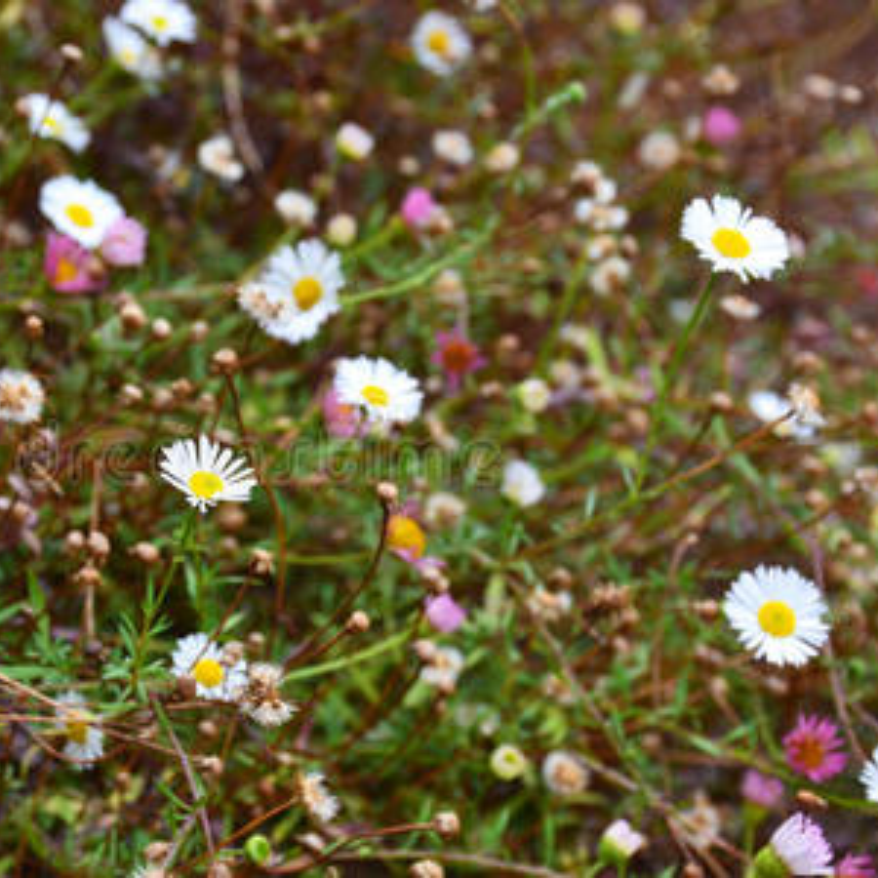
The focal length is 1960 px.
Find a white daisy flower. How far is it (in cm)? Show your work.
Pixel: (777, 616)
Endpoints: (736, 580), (820, 648)
Apparent size = sqrt((820 - 736)^2 + (648 - 580)^2) = 108 px
True size: about 2.0 cm
Depth = focal length * true size / apparent size = 1960 * 2.0 / 108 = 36.3 cm
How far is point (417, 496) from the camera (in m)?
0.42
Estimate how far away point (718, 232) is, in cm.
35.9
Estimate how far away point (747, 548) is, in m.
0.45
